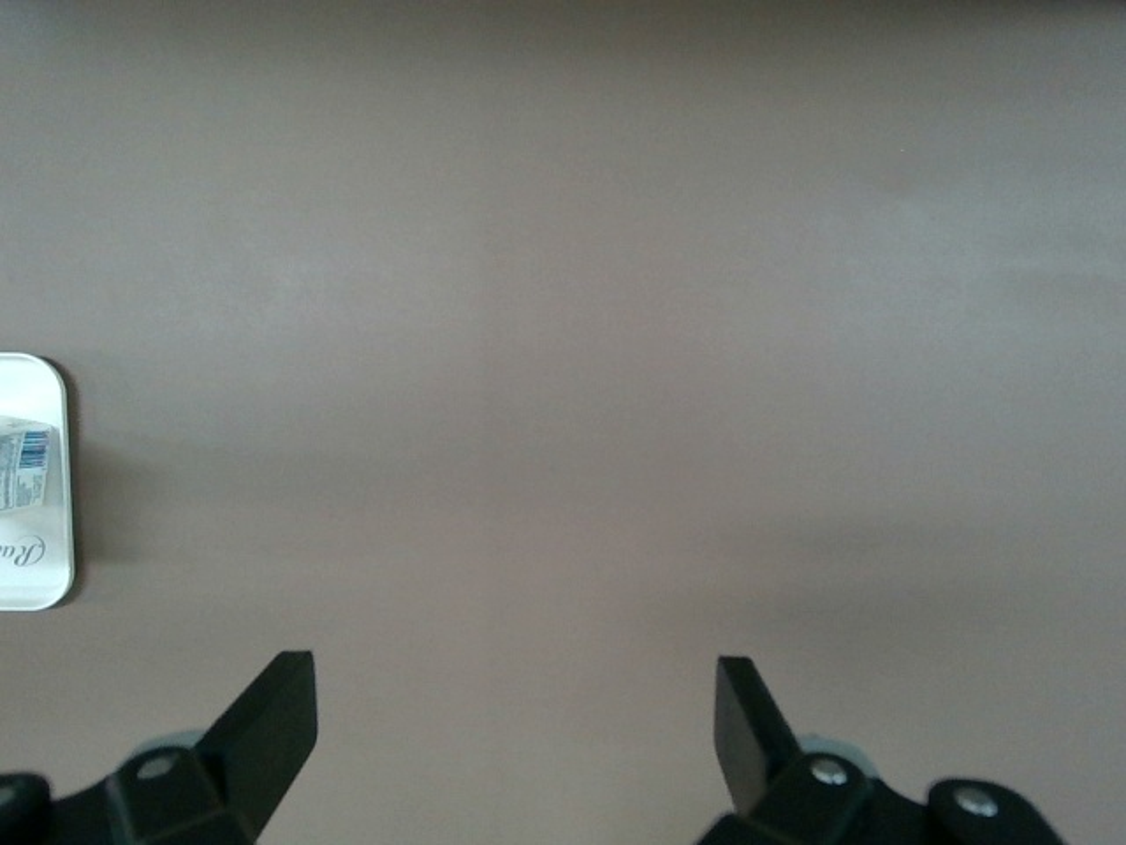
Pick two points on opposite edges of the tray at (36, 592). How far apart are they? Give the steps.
Physical span ≈ 21.6 cm
Edge pixels: (38, 358), (38, 609)
Span in the image = 609 - 358 = 251 px
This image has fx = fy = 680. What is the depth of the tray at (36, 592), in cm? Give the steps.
Depth = focal length * physical span / span in the image = 680 * 21.6 / 251 = 58.5 cm
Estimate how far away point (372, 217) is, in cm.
56.8
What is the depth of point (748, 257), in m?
0.57
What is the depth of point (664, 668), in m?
0.60
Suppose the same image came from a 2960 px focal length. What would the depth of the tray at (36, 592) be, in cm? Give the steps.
Depth = focal length * physical span / span in the image = 2960 * 21.6 / 251 = 254.7 cm
